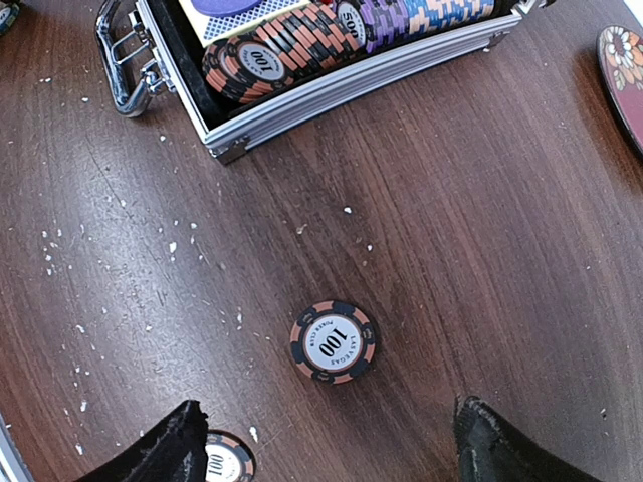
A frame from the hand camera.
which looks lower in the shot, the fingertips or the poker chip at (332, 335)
the fingertips
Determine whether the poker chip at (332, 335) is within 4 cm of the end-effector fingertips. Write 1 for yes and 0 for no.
0
